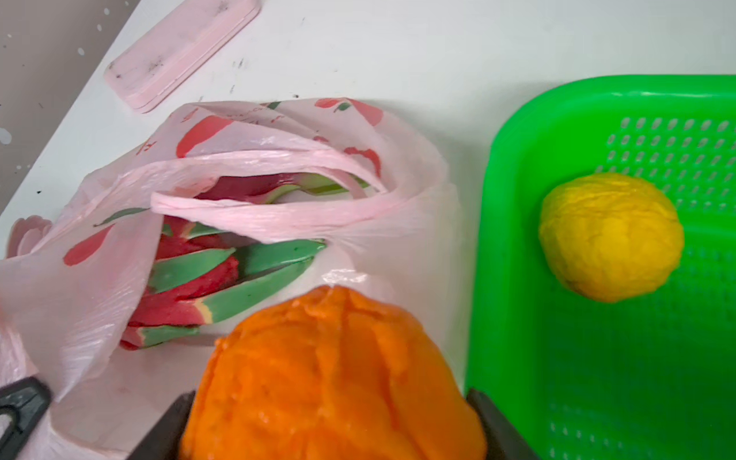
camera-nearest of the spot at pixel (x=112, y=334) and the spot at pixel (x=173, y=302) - the spot at pixel (x=112, y=334)
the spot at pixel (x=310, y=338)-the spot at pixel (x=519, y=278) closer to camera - the spot at pixel (x=310, y=338)
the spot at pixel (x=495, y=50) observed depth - 37.3 cm
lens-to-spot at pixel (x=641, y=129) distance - 23.2 cm
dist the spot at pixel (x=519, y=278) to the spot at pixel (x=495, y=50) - 25.5 cm
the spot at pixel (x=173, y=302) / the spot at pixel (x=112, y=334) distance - 6.5 cm
